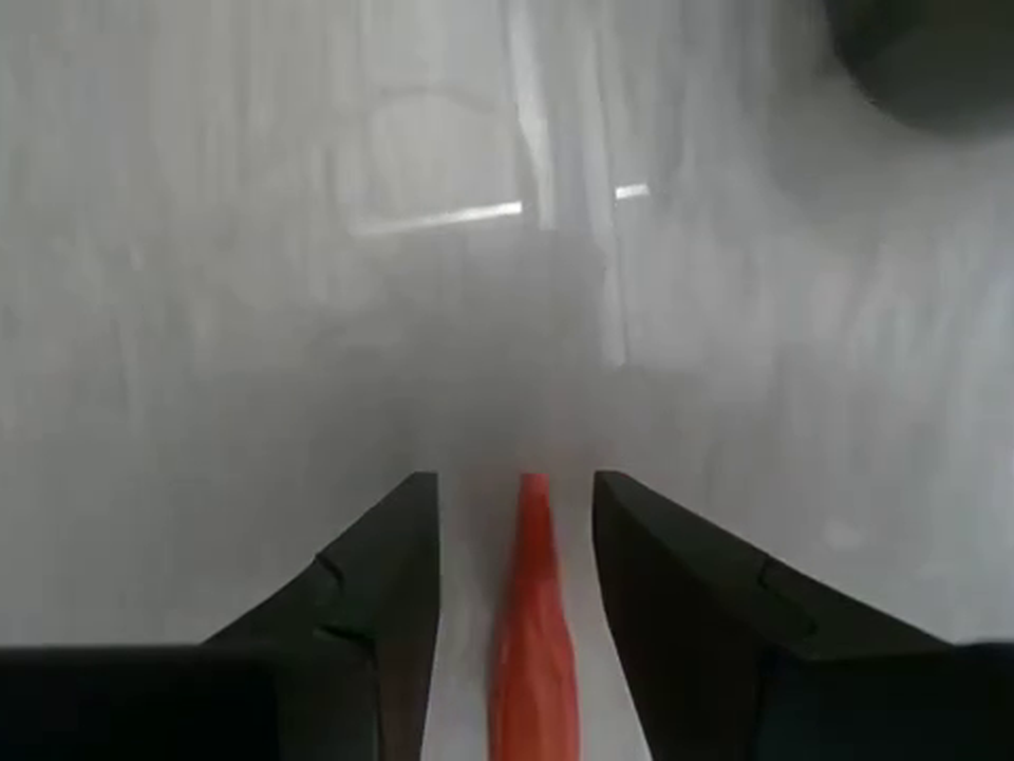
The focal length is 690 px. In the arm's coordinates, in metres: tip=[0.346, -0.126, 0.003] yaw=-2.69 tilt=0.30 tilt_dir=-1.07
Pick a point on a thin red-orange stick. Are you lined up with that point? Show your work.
Thin red-orange stick: pixel (527, 614)
Spot straight below the gripper: (509, 491)
Offset right in the image ≈ 0.003 m
Offset up in the image ≈ -0.021 m
Image right, in the arm's axes = (cos(yaw), sin(yaw)) = (cos(-2.69), sin(-2.69)) = (-0.900, -0.436)
Image up, in the arm's axes = (-sin(yaw), cos(yaw)) = (0.436, -0.900)
Move = offset right * image right + offset up * image up = 0.003 * (-0.900, -0.436) + (-0.021) * (0.436, -0.900) = (-0.012, 0.018) m
Target = tip + move = (0.346, -0.126) + (-0.012, 0.018) = (0.334, -0.108) m
Distance to move = sqrt((-0.012)^2 + 0.018^2) = 0.022 m
Lined up (within 0.02 m)? 0.022 >= 0.02, so no
